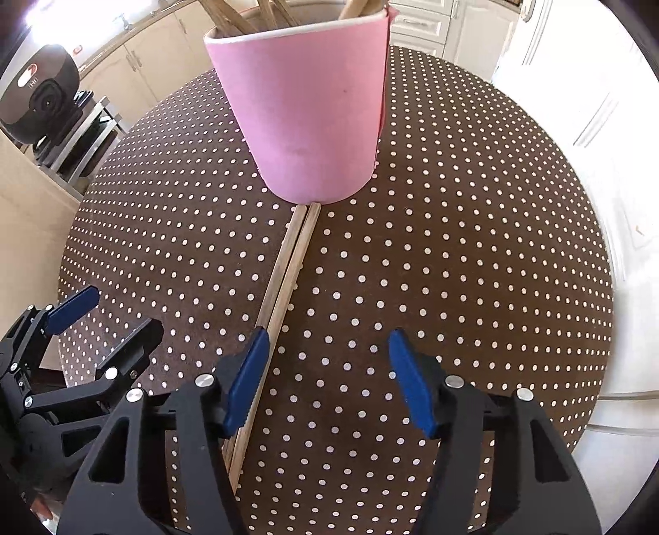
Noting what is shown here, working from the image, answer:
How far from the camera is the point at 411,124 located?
0.175m

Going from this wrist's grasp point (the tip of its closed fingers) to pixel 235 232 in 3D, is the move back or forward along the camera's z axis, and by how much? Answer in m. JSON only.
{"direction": "forward", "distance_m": 0.025}

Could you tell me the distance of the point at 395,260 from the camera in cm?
14.1

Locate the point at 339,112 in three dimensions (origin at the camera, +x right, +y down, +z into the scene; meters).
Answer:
(0.004, -0.067, 0.093)

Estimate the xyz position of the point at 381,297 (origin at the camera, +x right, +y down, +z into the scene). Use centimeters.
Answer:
(2.8, 1.5, 13.5)

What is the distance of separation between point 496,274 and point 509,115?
7.68 inches

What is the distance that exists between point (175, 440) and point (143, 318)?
87 mm

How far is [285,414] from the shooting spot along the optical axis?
0.119m

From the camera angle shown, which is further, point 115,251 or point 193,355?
point 115,251

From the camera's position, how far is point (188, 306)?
0.463ft

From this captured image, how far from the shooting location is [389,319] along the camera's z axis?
0.432ft

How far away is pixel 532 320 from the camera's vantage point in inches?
4.83

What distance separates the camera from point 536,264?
5.25 inches

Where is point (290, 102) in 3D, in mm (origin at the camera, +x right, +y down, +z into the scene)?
(-15, -67, 84)

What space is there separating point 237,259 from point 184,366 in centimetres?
7.5

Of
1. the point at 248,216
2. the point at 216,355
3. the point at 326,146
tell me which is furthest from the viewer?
the point at 248,216

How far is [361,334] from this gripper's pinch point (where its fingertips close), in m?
0.016

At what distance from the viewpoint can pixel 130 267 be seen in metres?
0.154

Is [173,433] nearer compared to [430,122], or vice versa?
[173,433]

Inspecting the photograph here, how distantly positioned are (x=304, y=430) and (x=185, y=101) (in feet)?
1.129

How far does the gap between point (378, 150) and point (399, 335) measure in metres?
0.128

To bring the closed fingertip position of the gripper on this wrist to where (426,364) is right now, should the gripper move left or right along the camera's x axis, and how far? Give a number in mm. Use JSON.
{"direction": "right", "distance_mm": 35}

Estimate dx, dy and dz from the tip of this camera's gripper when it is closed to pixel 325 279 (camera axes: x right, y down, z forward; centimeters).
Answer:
(-0.3, -3.1, 1.1)

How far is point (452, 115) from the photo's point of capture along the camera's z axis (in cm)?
17.8

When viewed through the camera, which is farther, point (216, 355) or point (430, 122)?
point (430, 122)

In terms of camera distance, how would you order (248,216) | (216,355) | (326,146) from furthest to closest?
(248,216)
(216,355)
(326,146)

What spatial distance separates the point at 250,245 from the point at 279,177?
0.145 feet
